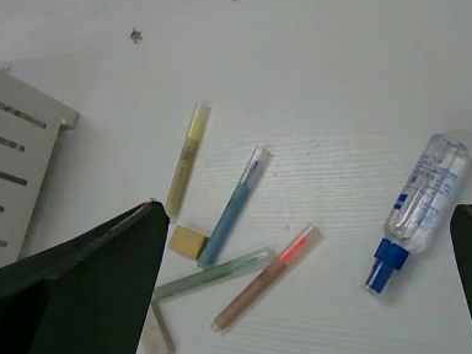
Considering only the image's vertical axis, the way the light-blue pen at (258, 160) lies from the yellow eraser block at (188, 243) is up.
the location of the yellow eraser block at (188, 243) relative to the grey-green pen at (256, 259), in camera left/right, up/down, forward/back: 62 millimetres left, 10 millimetres up and 19 millimetres forward
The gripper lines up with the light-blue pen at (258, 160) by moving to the left.
